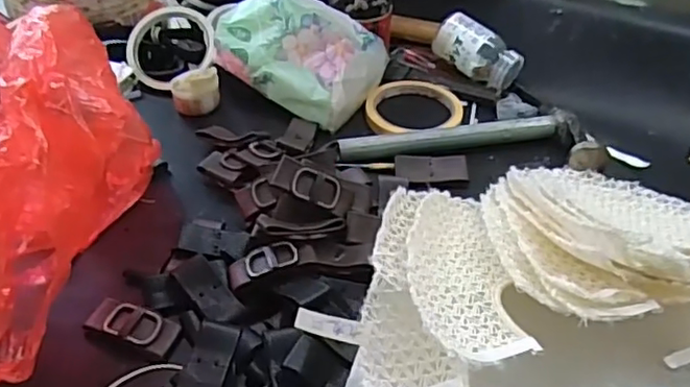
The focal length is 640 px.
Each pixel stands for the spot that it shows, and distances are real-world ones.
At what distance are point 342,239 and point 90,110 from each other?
198mm

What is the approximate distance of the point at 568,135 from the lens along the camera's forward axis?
1.920ft

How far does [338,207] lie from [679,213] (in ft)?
0.920

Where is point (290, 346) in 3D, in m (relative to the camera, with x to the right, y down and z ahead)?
(-0.034, 0.095, 0.392)

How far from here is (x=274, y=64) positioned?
600 mm

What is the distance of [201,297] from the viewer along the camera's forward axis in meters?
0.434

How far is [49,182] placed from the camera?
0.366m

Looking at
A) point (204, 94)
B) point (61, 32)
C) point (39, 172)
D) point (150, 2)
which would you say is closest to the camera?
point (39, 172)

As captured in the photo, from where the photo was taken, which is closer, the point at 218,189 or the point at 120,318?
the point at 120,318

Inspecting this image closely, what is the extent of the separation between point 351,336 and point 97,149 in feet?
0.608

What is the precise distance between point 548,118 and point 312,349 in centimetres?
33.5

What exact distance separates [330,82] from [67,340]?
304 millimetres

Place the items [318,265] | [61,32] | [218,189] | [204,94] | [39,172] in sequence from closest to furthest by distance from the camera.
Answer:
[39,172], [61,32], [318,265], [218,189], [204,94]

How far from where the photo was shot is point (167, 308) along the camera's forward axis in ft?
1.418

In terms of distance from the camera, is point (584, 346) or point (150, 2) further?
point (150, 2)

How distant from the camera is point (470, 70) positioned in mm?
663

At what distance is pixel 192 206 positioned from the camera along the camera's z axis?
20.66 inches

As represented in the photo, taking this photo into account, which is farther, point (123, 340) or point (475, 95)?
point (475, 95)

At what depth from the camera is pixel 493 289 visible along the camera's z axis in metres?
0.376

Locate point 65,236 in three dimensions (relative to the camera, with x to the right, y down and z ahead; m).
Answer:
(-0.170, 0.026, 0.383)

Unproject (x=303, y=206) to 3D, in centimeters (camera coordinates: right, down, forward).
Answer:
(-3.1, 0.9, 47.0)

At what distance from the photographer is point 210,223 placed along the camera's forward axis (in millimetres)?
494

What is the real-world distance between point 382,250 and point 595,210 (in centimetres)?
20.8
